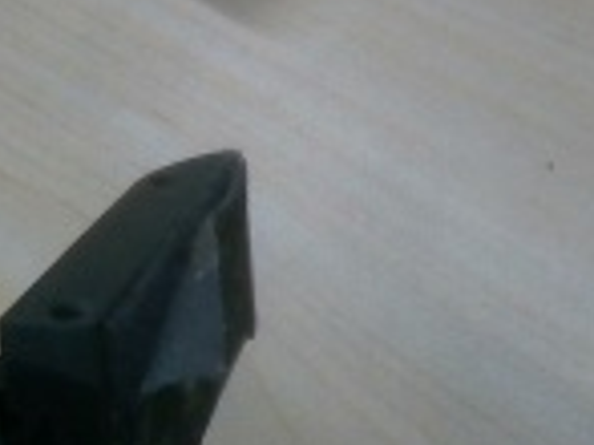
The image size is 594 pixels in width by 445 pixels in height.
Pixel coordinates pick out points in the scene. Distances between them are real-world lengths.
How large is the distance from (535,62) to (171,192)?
3.25 inches

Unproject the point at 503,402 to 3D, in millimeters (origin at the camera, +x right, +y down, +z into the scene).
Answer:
(30, 26, 125)

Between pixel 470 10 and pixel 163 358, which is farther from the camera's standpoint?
pixel 470 10

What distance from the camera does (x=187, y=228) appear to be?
0.082 metres

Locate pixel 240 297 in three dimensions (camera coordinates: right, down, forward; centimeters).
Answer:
(-0.5, 0.8, 9.6)

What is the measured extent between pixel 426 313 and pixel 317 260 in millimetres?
20

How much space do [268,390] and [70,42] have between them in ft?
0.259

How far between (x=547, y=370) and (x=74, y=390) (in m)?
0.077

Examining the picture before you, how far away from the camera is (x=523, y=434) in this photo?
4.84 inches

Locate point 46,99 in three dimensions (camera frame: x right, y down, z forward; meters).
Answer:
(-0.044, -0.023, 0.167)

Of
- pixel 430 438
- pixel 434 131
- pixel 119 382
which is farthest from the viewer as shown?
pixel 434 131

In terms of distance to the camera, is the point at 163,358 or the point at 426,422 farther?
the point at 426,422

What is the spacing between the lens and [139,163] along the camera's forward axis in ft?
0.514

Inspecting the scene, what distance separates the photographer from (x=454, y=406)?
0.417 feet

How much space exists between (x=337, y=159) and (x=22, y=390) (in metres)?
0.085

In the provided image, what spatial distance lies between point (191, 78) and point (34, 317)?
9.9 centimetres

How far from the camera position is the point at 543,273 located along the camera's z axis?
0.432 feet

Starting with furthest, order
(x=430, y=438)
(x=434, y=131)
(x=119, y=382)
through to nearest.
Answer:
(x=434, y=131) → (x=430, y=438) → (x=119, y=382)

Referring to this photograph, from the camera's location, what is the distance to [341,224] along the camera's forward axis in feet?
0.470

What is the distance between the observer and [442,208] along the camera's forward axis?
140mm

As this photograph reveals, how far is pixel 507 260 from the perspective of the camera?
0.134 meters

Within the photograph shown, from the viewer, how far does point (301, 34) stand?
0.528 ft
